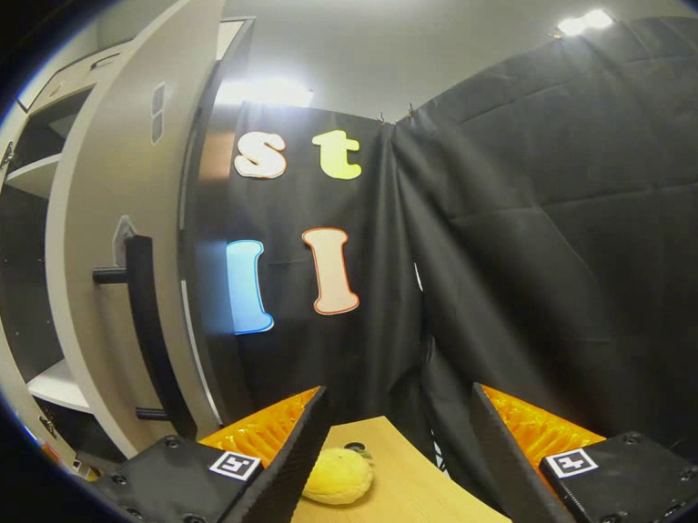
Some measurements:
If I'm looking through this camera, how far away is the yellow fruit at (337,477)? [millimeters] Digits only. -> 448
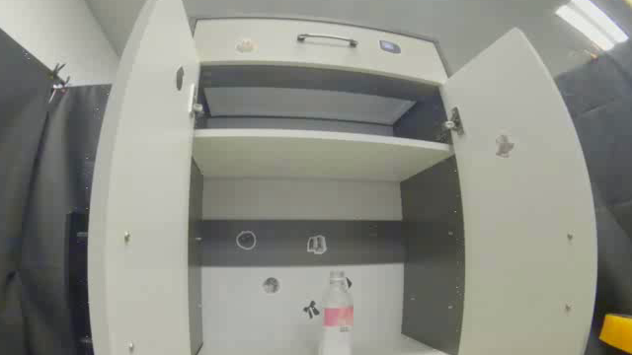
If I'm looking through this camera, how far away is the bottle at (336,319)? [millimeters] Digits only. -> 496
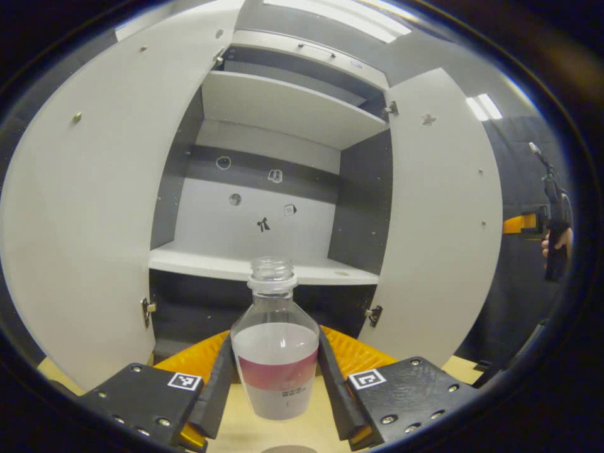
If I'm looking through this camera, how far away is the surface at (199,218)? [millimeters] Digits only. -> 506
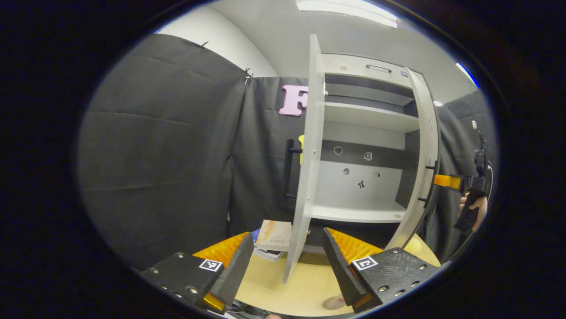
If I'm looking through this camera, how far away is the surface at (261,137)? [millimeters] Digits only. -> 1054
